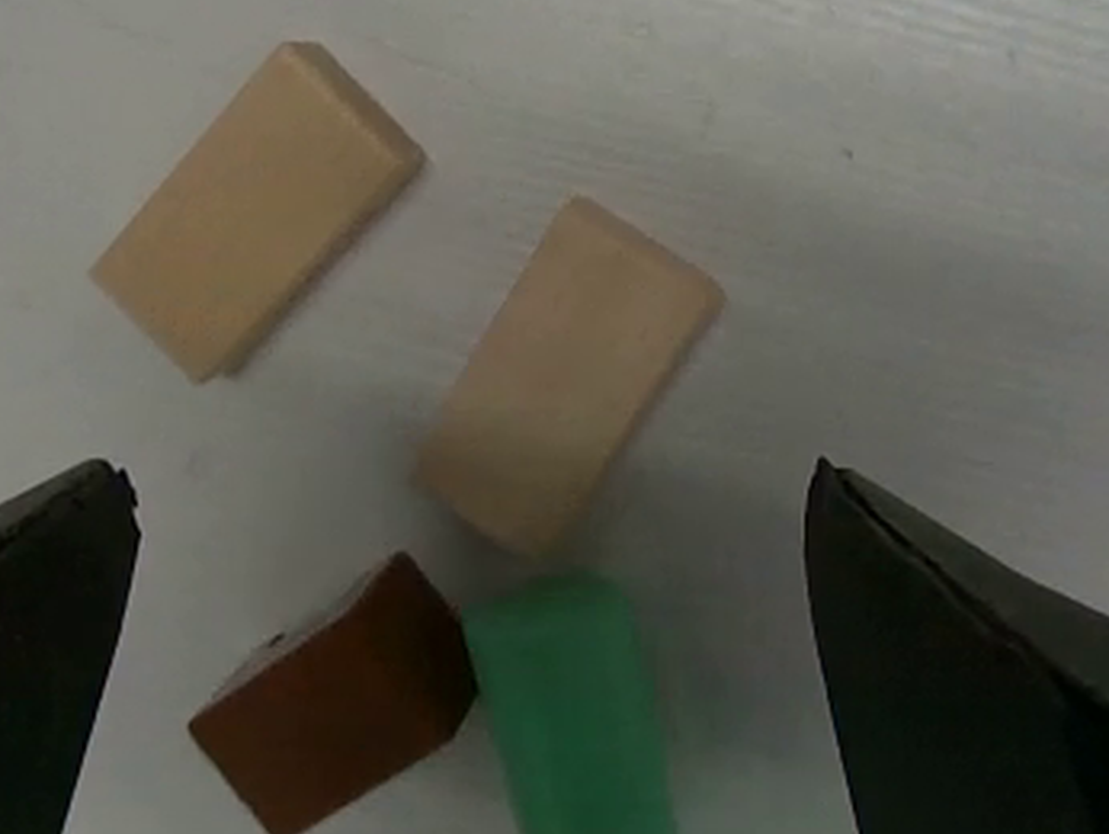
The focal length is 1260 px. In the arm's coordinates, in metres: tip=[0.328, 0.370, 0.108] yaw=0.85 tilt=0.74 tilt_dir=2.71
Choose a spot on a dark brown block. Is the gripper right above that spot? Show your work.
Dark brown block: pixel (366, 691)
Going straight down, the gripper lands at: (590, 380)
Error right in the image ≈ -0.036 m
Error up in the image ≈ -0.056 m
Image right, in the arm's axes = (cos(yaw), sin(yaw)) = (cos(0.85), sin(0.85)) = (0.660, 0.751)
Image up, in the arm's axes = (-sin(yaw), cos(yaw)) = (-0.751, 0.660)
Move = error right · image right + error up · image up = -0.036 · (0.660, 0.751) + (-0.056) · (-0.751, 0.660) = (0.018, -0.064) m
Goal = tip + move = (0.328, 0.370) + (0.018, -0.064) = (0.346, 0.306) m
Length of the move = √(0.018² + (-0.064)²) = 0.066 m
Lined up (within 0.02 m)? 0.066 ≥ 0.02, so no
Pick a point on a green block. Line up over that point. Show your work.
Green block: pixel (565, 684)
Going straight down, the gripper lands at: (590, 380)
Error right in the image ≈ -0.002 m
Error up in the image ≈ -0.052 m
Image right, in the arm's axes = (cos(yaw), sin(yaw)) = (cos(0.85), sin(0.85)) = (0.660, 0.751)
Image up, in the arm's axes = (-sin(yaw), cos(yaw)) = (-0.751, 0.660)
Move = error right · image right + error up · image up = -0.002 · (0.660, 0.751) + (-0.052) · (-0.751, 0.660) = (0.038, -0.036) m
Goal = tip + move = (0.328, 0.370) + (0.038, -0.036) = (0.366, 0.334) m
Length of the move = √(0.038² + (-0.036)²) = 0.052 m
Lined up to begin with (within 0.02 m)? 0.052 ≥ 0.02, so no
